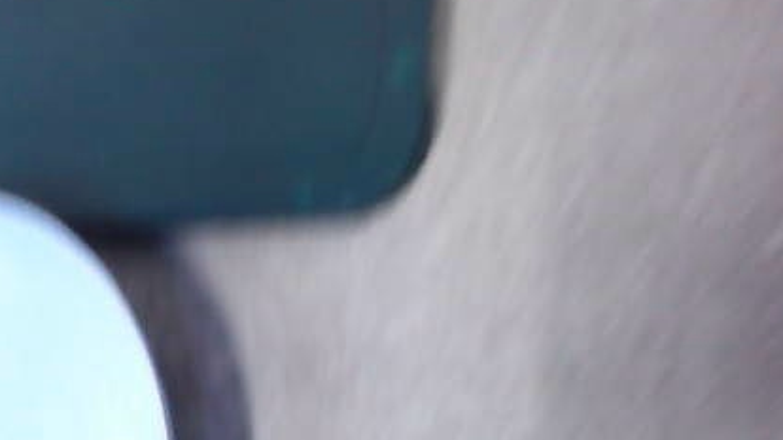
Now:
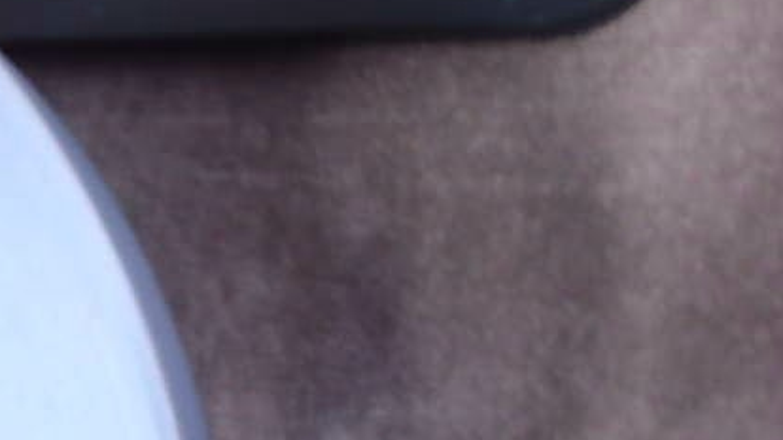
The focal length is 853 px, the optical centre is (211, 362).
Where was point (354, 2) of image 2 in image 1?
[203, 201]
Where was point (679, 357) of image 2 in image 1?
out of view
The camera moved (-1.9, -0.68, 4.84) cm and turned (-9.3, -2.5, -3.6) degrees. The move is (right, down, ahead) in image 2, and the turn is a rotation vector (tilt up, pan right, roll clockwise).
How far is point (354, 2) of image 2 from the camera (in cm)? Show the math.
Match in image 1: (203, 201)
Lens distortion: small
Corrected for the turn = (203, 201) rotated by (9.3, 2.5, 3.6) degrees = (256, 53)
Shift in x = 256 - 354 = -98 px
Pixels from centre = 256 - 211 = 45 px
Depth = (focal length · move right - pixels from centre · move ahead) / shift = (853 · (-1.9) - 45 · 4.84) / (-98) = (-1620.7 - 217.8) / (-98) = -1838.5 / (-98) = 18.8 cm
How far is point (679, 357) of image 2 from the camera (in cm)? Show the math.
Match in image 1: out of view, so can't triangulate
Depth ≈ 15.9 cm
